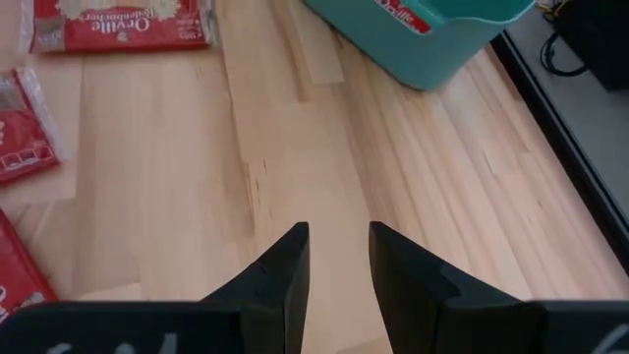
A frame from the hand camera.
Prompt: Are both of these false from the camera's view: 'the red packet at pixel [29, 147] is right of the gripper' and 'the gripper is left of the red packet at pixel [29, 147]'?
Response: yes

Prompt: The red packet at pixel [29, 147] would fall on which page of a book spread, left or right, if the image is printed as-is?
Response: left

